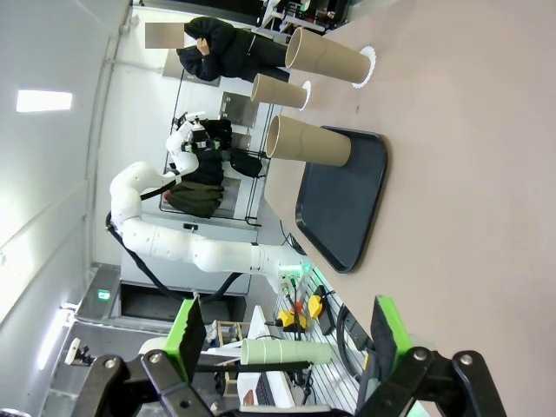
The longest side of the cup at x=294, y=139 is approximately 17.1 cm.
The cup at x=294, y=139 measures 7.1 cm across.
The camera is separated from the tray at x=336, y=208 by 64.6 cm.
